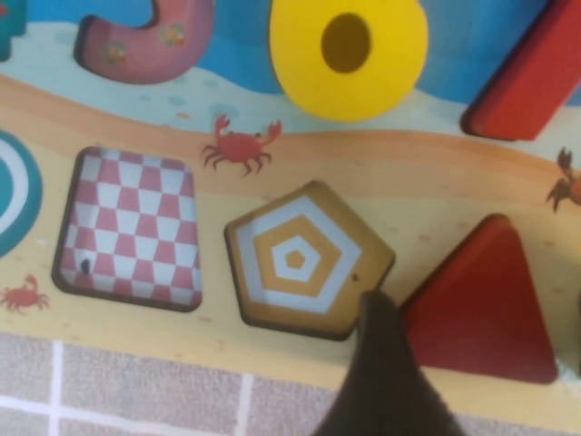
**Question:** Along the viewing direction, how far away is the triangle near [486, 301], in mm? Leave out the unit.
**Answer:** 117

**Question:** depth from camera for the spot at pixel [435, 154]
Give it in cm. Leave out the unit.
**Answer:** 11.3

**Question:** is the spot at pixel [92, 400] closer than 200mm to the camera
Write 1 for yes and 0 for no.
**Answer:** 1

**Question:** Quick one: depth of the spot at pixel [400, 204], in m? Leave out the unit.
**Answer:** 0.116

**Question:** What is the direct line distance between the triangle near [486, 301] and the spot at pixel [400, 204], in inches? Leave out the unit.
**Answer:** 1.1

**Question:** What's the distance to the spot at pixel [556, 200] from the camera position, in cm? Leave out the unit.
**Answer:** 11.2

